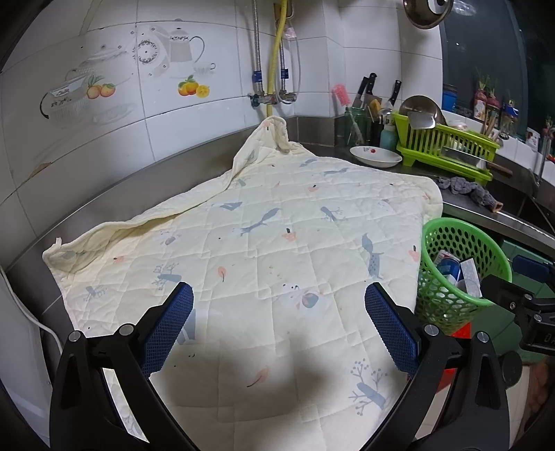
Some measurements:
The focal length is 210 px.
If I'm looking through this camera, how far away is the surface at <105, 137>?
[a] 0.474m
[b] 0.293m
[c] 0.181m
b

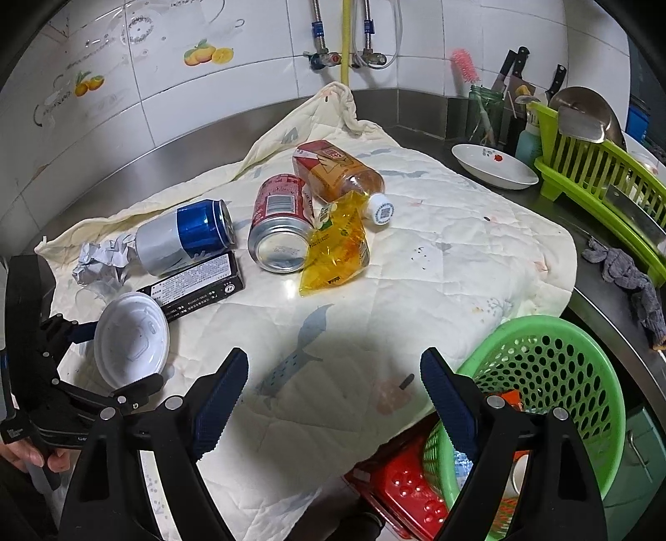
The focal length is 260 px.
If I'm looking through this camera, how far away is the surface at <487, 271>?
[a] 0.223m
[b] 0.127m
a

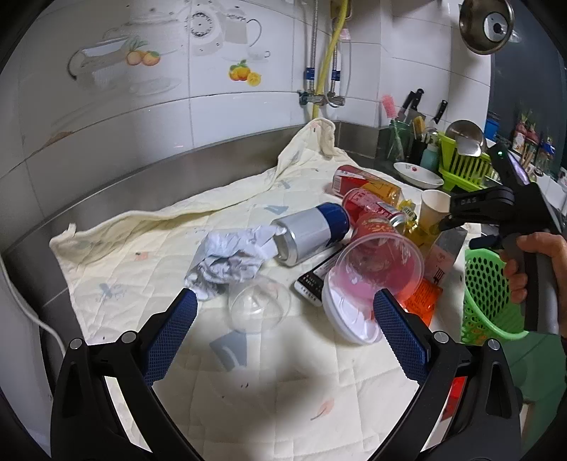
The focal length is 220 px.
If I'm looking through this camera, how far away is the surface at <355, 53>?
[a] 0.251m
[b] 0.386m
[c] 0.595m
c

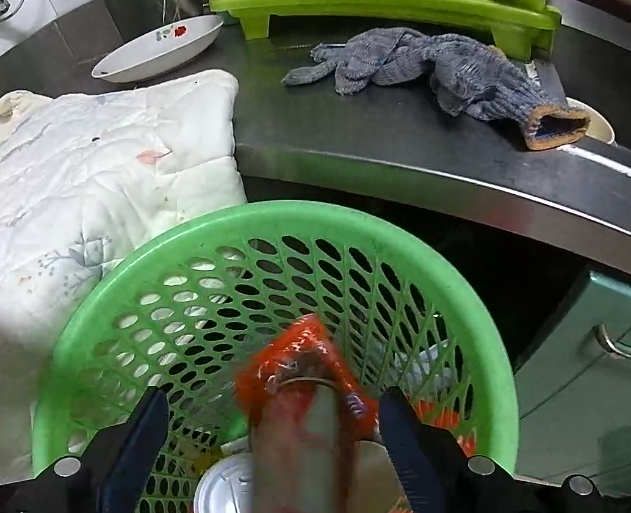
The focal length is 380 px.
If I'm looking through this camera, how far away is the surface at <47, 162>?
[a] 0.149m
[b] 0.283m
b

